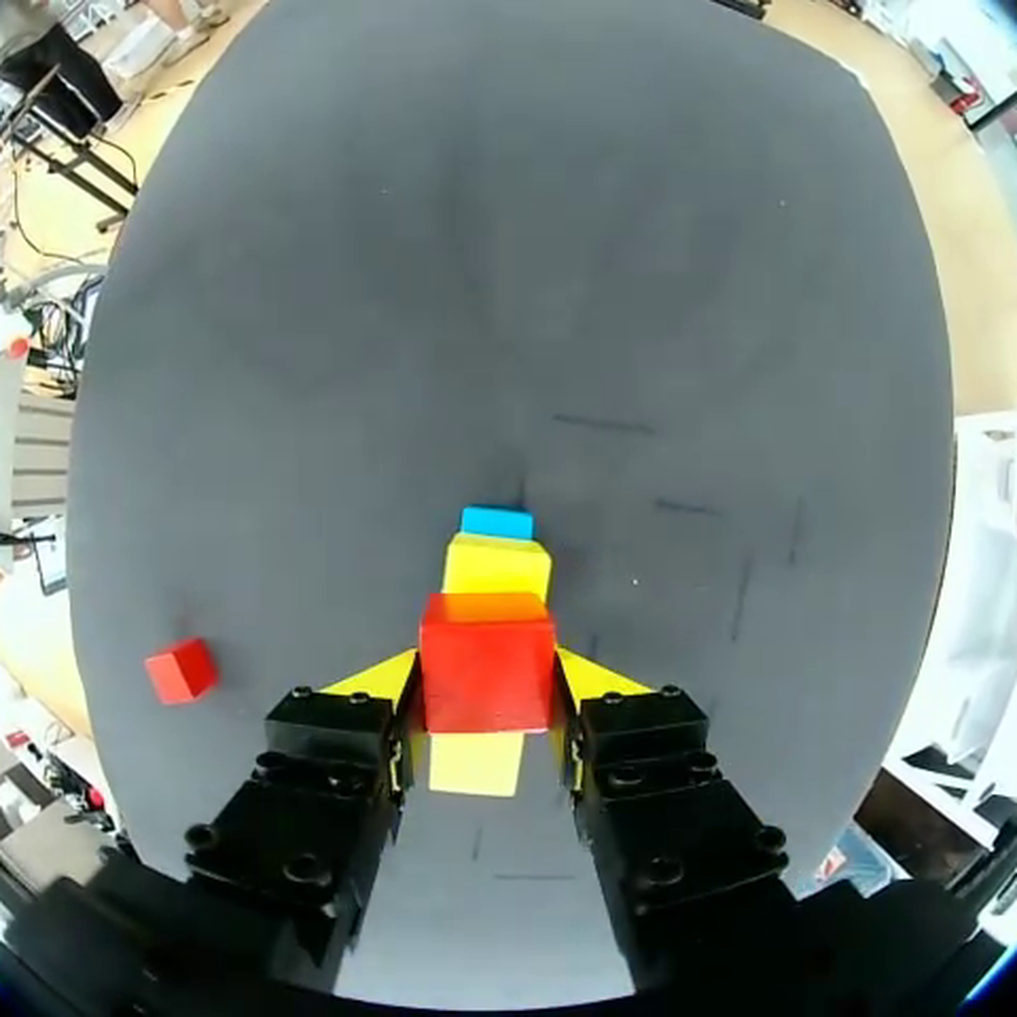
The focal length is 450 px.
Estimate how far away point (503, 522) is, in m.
0.19
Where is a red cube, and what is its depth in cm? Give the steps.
Position in the image: (486, 645)
Edge pixels: (420, 663), (554, 663)
Apparent size = 554 − 420 = 134 px
True size ≈ 3.0 cm
Distance = focal length × true size ÷ apparent size = 450 × 3.0 ÷ 134 = 10.1 cm
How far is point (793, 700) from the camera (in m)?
0.22
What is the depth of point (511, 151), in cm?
21.1
